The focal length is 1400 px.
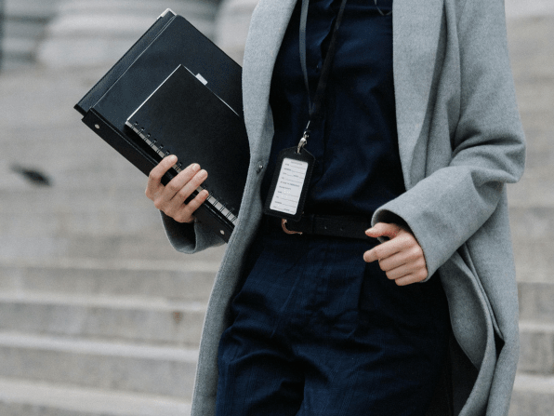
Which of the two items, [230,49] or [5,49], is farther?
[5,49]

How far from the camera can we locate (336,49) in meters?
2.20

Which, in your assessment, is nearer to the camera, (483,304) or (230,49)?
(483,304)

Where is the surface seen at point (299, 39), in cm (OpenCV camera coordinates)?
(4, -27, 224)

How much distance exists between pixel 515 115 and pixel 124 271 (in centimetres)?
452

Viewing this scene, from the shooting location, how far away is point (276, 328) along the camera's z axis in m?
2.14

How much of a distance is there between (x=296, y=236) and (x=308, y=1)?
39cm

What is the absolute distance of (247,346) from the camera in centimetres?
220

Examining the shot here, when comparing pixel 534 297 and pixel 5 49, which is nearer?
pixel 534 297

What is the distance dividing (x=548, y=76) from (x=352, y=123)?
582cm

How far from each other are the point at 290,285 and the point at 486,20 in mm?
529

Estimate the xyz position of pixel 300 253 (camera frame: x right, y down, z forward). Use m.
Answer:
(0.04, 0.07, 2.18)

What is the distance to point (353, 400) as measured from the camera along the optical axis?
207cm

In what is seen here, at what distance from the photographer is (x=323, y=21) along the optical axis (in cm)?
226

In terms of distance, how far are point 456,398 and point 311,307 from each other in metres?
0.31

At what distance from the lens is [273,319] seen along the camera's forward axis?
2159 millimetres

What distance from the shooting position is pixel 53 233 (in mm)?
7558

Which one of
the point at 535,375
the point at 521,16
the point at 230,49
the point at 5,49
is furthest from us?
the point at 5,49

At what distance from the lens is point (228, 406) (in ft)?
7.13

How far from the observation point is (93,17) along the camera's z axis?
47.0ft

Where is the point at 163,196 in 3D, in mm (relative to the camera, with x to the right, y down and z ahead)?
(-185, -19, 2303)

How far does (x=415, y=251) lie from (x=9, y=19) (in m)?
15.2

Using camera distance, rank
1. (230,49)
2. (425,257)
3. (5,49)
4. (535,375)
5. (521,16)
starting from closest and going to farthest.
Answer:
1. (425,257)
2. (535,375)
3. (521,16)
4. (230,49)
5. (5,49)
